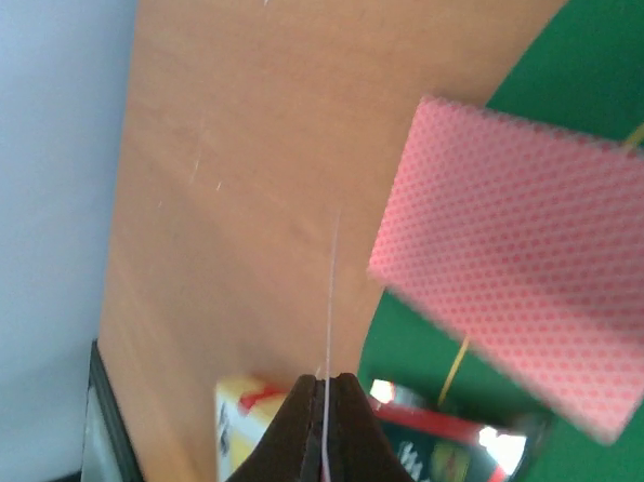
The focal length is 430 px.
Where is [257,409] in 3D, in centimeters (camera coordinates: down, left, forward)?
(7.7, 3.0, 19.3)

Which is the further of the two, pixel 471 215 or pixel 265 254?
pixel 265 254

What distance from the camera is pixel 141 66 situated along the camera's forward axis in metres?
0.367

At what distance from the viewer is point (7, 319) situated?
48.8 cm

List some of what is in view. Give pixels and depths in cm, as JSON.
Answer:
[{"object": "pink-backed card", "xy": [520, 258], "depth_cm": 11.3}, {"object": "thin card", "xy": [330, 312], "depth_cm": 18.0}]

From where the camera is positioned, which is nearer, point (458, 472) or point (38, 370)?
point (458, 472)

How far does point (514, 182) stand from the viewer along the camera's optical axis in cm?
11.5

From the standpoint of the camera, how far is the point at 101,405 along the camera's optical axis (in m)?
0.537

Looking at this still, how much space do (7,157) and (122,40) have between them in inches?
6.32

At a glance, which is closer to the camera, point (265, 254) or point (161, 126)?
point (265, 254)

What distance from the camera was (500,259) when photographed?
0.387ft

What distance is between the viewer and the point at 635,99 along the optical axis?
9.3cm

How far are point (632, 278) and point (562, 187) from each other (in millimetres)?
26

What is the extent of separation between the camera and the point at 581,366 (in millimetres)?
102

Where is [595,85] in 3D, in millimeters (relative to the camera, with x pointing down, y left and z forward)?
(-37, -65, 99)

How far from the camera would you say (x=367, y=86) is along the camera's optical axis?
160mm

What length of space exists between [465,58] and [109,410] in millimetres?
547

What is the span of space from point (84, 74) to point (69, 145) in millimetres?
74
